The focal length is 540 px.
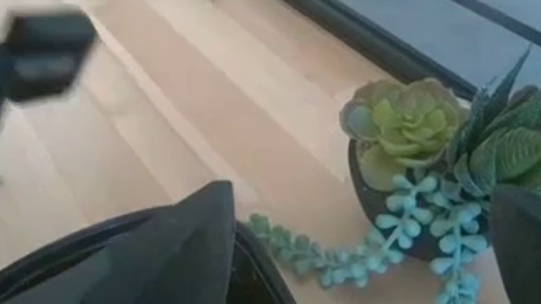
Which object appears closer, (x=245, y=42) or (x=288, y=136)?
(x=288, y=136)

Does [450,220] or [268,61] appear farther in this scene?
[268,61]

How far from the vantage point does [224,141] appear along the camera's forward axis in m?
0.389

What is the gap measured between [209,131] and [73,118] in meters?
0.107

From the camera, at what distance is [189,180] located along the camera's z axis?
1.204ft

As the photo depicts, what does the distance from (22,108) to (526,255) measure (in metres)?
0.420

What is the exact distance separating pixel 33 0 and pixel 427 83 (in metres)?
0.417

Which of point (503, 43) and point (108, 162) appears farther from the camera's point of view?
point (503, 43)

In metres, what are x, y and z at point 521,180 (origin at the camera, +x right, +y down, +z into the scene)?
(0.114, 0.013, 0.236)

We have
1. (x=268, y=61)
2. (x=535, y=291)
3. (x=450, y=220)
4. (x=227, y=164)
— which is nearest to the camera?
(x=535, y=291)

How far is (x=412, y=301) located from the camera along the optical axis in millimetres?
293

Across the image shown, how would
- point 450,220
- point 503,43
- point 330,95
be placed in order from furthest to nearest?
point 503,43
point 330,95
point 450,220

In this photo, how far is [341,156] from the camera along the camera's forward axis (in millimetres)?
368

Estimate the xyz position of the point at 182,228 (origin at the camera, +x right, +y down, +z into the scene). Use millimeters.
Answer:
(-13, 12, 84)

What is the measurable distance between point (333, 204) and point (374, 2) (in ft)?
5.638

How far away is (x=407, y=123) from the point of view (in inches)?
10.88

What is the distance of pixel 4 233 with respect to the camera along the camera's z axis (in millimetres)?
353

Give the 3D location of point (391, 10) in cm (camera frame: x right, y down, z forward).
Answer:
(43.5, -50.7, 188.1)

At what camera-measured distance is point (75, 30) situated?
0.257 m

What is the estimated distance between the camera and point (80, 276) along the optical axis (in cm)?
7.1

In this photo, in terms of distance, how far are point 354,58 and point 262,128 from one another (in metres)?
0.105

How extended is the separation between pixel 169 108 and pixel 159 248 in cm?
34.7

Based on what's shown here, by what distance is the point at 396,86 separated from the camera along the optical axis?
292 mm
